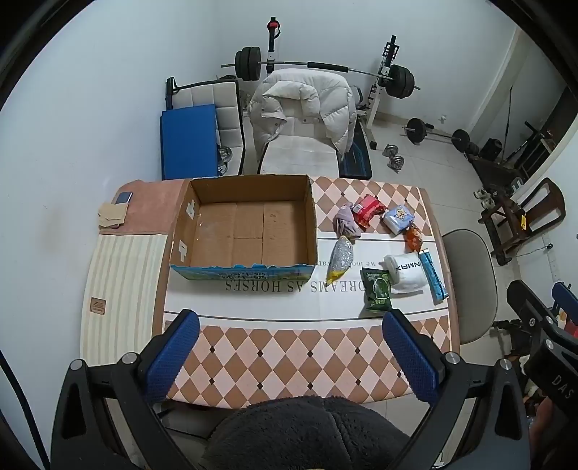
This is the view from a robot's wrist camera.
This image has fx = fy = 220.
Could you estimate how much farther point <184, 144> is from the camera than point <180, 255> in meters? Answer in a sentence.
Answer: It's 0.446 metres farther away.
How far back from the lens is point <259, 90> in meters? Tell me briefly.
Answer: Roughly 0.995 metres from the viewpoint.
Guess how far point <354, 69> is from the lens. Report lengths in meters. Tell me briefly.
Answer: 1.370 metres.
